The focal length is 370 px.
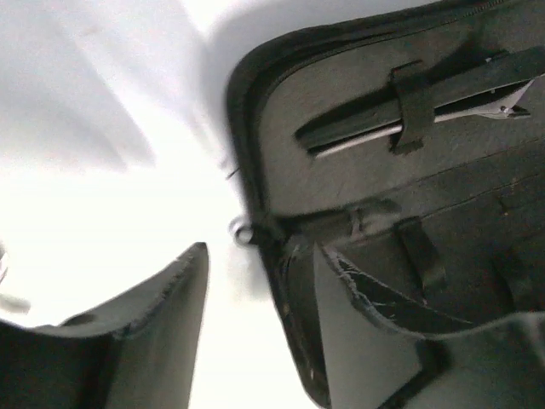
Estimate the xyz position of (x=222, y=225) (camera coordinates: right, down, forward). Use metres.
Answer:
(-0.025, 0.010, 0.182)

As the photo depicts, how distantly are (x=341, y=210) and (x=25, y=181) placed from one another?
0.471 feet

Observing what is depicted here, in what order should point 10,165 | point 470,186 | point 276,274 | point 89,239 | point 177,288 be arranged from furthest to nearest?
1. point 470,186
2. point 276,274
3. point 89,239
4. point 10,165
5. point 177,288

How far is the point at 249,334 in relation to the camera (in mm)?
213

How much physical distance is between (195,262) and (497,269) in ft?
0.634

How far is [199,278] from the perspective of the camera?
0.408 feet

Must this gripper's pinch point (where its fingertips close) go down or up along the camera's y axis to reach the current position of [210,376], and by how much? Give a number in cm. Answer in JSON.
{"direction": "down", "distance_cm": 8.3}

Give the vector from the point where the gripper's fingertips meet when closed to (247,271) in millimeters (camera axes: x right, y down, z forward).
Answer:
(-9, 17, 47)

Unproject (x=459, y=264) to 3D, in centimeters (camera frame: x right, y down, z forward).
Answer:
(11.2, 3.6, 22.2)

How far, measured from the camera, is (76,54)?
138mm

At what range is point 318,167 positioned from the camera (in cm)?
17.6

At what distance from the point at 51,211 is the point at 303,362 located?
14.0 cm

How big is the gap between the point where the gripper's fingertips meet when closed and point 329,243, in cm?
5.4

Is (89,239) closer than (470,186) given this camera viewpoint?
Yes

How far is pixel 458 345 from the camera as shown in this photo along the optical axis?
0.044 meters

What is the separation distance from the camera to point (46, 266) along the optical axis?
0.164 meters

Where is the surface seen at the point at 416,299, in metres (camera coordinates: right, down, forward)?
(0.083, 0.055, 0.211)

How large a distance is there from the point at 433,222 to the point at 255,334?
121mm

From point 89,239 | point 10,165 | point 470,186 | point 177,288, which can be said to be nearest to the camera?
point 177,288

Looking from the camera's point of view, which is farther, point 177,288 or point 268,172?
point 268,172

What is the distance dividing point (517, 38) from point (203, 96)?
158 mm

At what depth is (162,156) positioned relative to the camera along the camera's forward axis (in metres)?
0.161

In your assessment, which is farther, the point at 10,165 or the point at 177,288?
the point at 10,165

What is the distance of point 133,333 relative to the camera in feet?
0.206

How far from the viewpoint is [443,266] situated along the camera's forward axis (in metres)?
0.218

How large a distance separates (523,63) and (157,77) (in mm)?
166

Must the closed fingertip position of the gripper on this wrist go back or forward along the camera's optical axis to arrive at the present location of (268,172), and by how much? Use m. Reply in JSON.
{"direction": "forward", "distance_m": 0.021}
